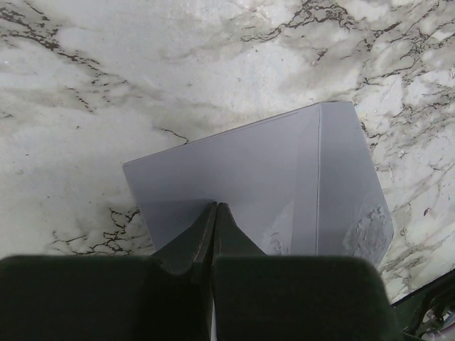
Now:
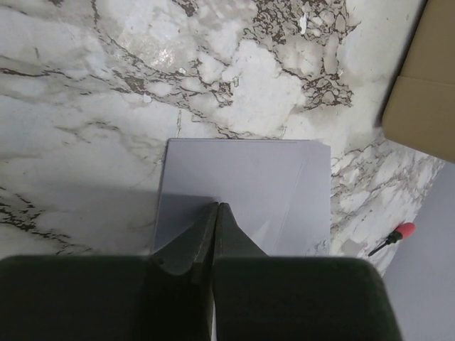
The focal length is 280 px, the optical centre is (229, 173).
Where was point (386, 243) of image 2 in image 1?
out of view
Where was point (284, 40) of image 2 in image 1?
out of view
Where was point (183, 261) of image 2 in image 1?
on the gripper
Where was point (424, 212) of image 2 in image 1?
out of view
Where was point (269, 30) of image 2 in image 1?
out of view
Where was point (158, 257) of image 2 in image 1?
on the gripper
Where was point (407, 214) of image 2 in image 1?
out of view
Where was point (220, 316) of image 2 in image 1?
on the gripper
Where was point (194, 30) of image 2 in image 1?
out of view
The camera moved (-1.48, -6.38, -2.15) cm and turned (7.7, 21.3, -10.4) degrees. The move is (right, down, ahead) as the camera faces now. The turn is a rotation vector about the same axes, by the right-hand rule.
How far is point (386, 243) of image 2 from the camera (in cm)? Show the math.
Same point in image 1: out of view, so can't triangulate
Estimated depth ≈ 51.1 cm
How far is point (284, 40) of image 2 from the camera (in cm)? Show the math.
Same point in image 1: out of view, so can't triangulate
Estimated depth ≈ 13.7 cm
